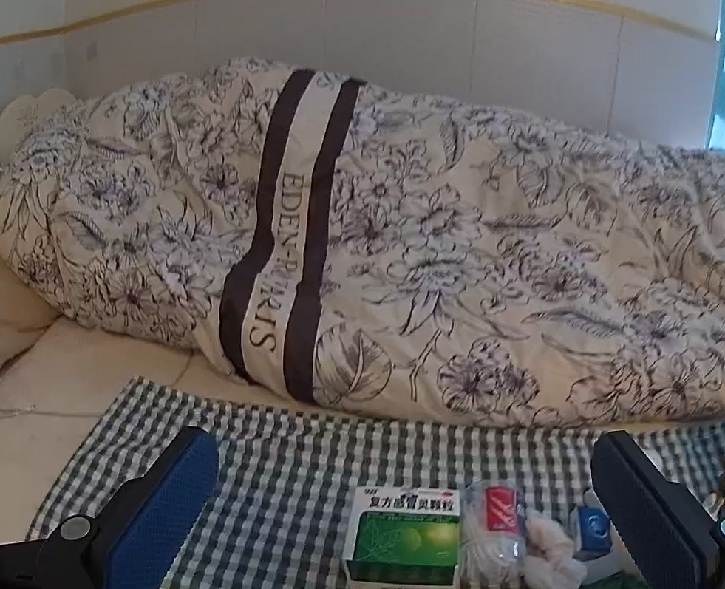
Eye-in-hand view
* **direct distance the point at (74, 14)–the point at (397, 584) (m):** 1.749
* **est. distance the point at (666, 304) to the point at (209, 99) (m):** 0.827
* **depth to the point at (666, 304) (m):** 0.539
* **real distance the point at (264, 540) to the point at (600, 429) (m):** 0.407
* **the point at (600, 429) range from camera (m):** 0.488
